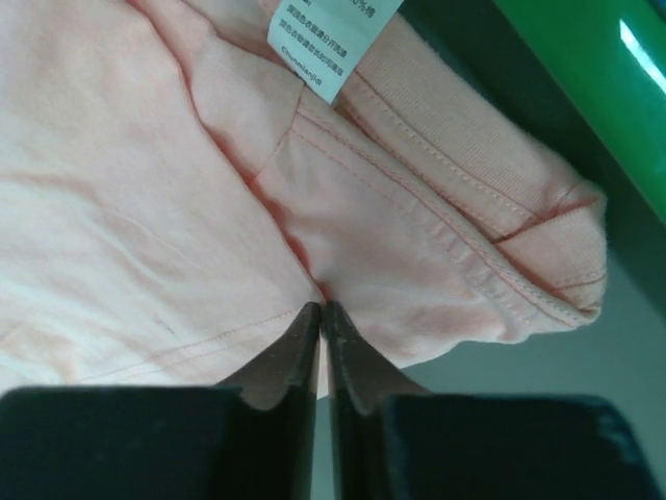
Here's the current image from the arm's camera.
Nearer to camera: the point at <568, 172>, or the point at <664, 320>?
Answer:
The point at <568, 172>
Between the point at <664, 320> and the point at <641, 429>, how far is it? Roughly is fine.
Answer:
2 inches
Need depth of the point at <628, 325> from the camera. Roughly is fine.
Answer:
5 inches
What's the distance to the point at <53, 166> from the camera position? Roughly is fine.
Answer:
6 inches
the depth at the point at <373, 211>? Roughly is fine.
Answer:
5 inches
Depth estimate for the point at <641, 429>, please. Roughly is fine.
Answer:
6 inches
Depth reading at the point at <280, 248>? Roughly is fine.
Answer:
6 inches
